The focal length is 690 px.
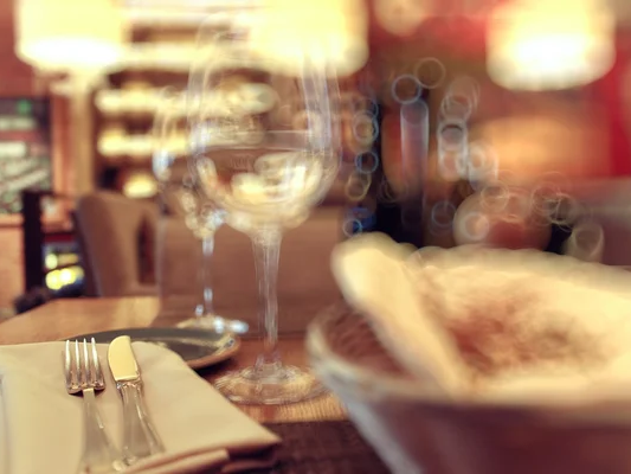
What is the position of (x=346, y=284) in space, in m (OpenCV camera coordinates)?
(0.01, 0.02, 0.25)

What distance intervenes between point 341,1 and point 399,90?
2.37 m

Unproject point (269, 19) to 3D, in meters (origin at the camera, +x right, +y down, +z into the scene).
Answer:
(-0.20, -0.96, 3.04)

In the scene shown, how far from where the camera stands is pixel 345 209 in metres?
2.24

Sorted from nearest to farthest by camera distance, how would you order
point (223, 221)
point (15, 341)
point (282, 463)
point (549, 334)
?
point (549, 334) → point (282, 463) → point (15, 341) → point (223, 221)

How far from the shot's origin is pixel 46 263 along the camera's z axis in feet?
9.23

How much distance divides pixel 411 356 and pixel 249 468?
14 centimetres

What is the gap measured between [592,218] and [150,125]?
14.8ft

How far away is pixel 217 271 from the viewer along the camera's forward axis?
102 cm

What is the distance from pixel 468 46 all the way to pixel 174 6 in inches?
91.6

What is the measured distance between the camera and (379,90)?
5.33 meters

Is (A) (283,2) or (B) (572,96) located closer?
(A) (283,2)

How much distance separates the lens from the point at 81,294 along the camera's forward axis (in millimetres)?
2296

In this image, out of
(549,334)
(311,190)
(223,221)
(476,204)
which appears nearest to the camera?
(549,334)

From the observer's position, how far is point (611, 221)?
1.51 m

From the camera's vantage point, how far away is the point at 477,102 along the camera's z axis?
5.69 meters

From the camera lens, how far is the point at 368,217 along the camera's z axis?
492 cm

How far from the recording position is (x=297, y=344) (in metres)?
0.63

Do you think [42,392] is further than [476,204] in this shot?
No

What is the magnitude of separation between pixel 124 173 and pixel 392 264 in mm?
5473

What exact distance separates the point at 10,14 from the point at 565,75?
14.2ft

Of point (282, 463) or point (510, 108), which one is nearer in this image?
point (282, 463)

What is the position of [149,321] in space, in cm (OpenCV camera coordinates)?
(-18, 9, 74)
